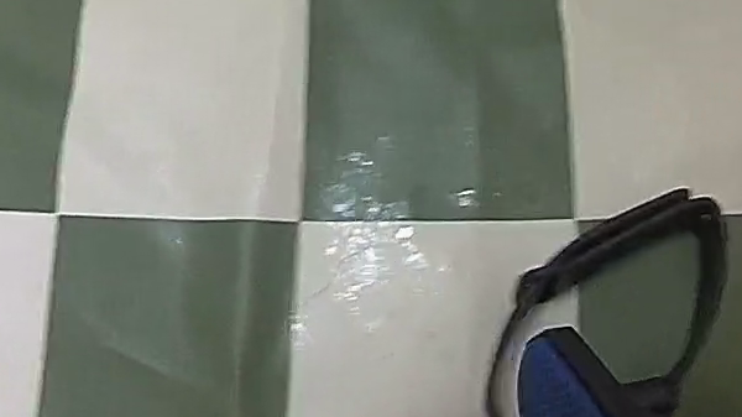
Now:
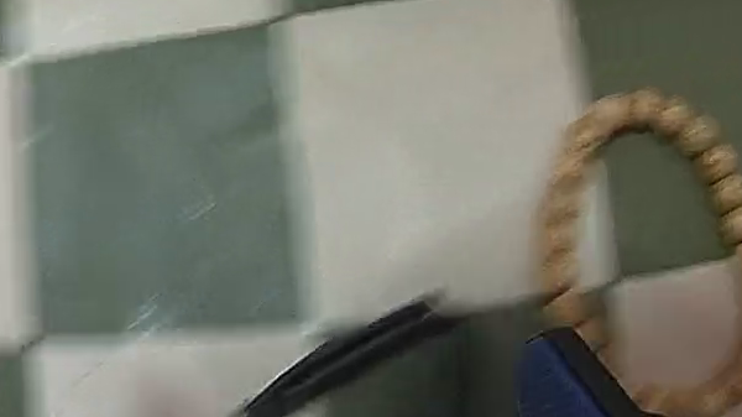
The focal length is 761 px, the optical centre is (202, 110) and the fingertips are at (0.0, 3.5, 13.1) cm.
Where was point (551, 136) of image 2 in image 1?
out of view
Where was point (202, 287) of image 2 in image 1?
[470, 179]
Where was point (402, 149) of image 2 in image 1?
[651, 72]
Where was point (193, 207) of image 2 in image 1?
[464, 108]
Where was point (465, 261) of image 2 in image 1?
[701, 172]
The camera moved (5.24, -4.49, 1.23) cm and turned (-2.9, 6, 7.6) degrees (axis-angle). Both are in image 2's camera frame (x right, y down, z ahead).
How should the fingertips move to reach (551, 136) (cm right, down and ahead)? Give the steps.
Same point in image 1: out of view, so can't triangulate
Depth by eye ≈ 17.6 cm
Right of the camera ≈ 8.7 cm
Down from the camera ≈ 0.6 cm
From the fingertips = (right, down, depth) − fingertips = (8.7, 0.6, 17.6) − (0.0, 3.5, 13.1) = (8.7, -2.9, 4.5) cm
Between the fingers? no
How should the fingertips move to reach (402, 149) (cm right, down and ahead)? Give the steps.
Same point in image 1: (651, 72)
Lens distortion: too large to triangulate
Depth by eye ≈ 18.5 cm
Right of the camera = (x − centre x) × depth ÷ focal length = (402 − 202) × 18.5 ÷ 761 = 4.9 cm
Down from the camera = (y − centre y) × depth ÷ focal length = (149 − 110) × 18.5 ÷ 761 = 0.9 cm
From the fingertips = (right, down, depth) − fingertips = (4.9, 0.9, 18.5) − (0.0, 3.5, 13.1) = (4.9, -2.6, 5.4) cm
Between the fingers? no
